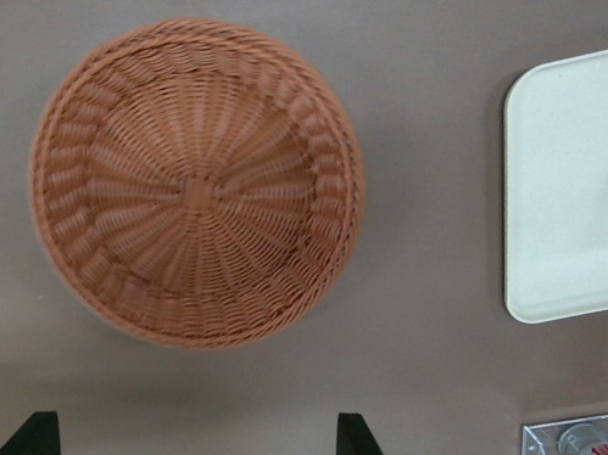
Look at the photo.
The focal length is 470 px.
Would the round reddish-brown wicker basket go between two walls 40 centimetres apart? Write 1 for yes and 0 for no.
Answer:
1
